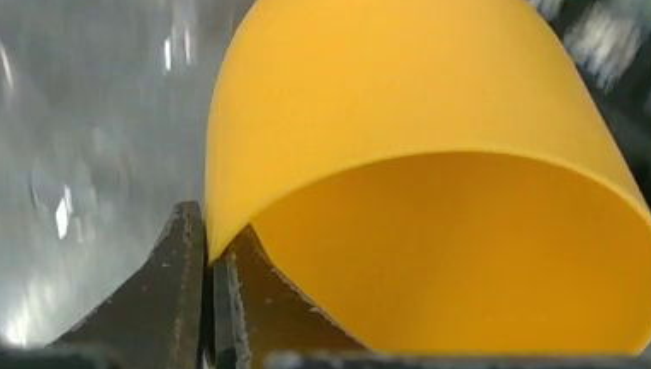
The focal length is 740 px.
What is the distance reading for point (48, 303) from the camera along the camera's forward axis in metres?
0.463

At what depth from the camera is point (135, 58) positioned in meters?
0.494

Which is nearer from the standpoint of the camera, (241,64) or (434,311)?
(241,64)

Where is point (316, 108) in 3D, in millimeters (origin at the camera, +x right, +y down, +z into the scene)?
(-2, -12, 117)

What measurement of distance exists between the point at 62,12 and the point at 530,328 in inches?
17.11

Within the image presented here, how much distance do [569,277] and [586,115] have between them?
3.8 centimetres

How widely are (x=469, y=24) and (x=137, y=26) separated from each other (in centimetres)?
40.8

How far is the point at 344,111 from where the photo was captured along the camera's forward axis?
113 mm

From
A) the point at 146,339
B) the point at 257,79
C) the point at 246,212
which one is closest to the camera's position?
the point at 146,339

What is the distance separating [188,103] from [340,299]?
346mm

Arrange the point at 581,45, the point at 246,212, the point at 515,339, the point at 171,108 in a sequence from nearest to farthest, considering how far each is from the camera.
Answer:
1. the point at 246,212
2. the point at 515,339
3. the point at 581,45
4. the point at 171,108

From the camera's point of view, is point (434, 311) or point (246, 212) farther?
point (434, 311)

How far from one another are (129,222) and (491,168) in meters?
0.349

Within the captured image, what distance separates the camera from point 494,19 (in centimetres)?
13.4

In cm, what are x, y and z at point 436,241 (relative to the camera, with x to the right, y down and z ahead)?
(2.4, 1.3, 17.2)

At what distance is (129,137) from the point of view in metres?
0.485

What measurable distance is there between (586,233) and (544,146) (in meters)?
0.046

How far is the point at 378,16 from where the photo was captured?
130 millimetres

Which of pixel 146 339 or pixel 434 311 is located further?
pixel 434 311

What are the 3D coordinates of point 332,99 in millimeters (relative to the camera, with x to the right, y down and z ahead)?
(1, -13, 116)

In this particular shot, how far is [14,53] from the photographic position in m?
0.489

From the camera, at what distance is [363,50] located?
123mm

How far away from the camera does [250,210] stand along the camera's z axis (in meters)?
0.110
